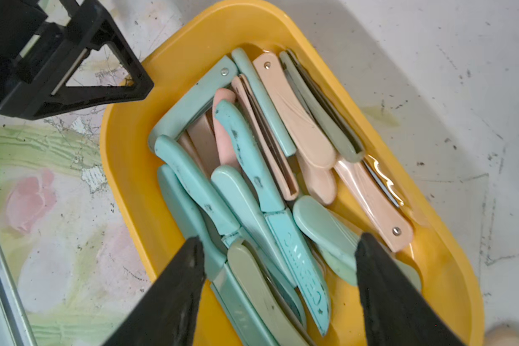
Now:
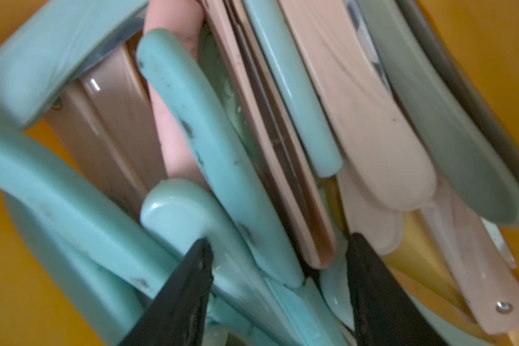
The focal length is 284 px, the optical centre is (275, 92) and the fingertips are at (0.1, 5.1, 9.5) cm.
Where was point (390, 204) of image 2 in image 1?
[316, 164]
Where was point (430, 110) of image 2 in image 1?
[326, 123]
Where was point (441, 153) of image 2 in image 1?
[334, 140]
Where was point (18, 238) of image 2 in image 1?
[159, 194]
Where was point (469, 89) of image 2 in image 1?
[338, 116]
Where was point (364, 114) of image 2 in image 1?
[301, 126]
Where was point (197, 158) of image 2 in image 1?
[237, 148]
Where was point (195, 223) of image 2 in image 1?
[232, 183]
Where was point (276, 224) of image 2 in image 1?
[269, 176]
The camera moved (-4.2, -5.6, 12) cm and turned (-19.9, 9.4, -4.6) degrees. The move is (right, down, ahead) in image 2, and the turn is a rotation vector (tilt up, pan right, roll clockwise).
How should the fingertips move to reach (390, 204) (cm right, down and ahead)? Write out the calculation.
Match in image 1: (316, 164)
Lens distortion: small
Without the rotation = (316, 164) rotated by (19.9, -9.4, 4.6) degrees = (266, 65)
Disparity in y = 65 - 204 = -139 px
Pixels from centre = 65 - 92 = -27 px
Depth = (focal length × move down - pixels from centre × move ahead) / disparity = (284 × (-5.6) - (-27) × 12) / (-139) = (-1590.4 - (-324)) / (-139) = -1266.4 / (-139) = 9.1 cm
Right of the camera ≈ 3.7 cm
Down from the camera ≈ 3.4 cm
From the fingertips = (right, down, depth) - fingertips = (3.7, 3.4, 9.1) - (0.1, 5.1, 9.5) = (3.6, -1.7, -0.4) cm
Between the fingers? maybe
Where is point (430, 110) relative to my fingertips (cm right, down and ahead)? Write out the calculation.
Match in image 1: (326, 123)
Lens distortion: small
Without the rotation = (326, 123) rotated by (19.9, -9.4, 4.6) degrees = (280, 25)
Disparity in x = 280 - 430 = -150 px
Pixels from centre = 280 - 275 = 5 px
Depth = (focal length × move right - pixels from centre × move ahead) / disparity = (284 × (-4.2) - 5 × 12) / (-150) = (-1192.8 - 60) / (-150) = -1252.8 / (-150) = 8.4 cm
Right of the camera = (x - centre x) × depth / focal length = (430 - 275) × 8.4 / 284 = 4.6 cm
Down from the camera = (y - centre y) × depth / focal length = (110 - 92) × 8.4 / 284 = 0.5 cm
From the fingertips = (right, down, depth) - fingertips = (4.6, 0.5, 8.4) - (0.1, 5.1, 9.5) = (4.5, -4.6, -1.1) cm
Between the fingers? no
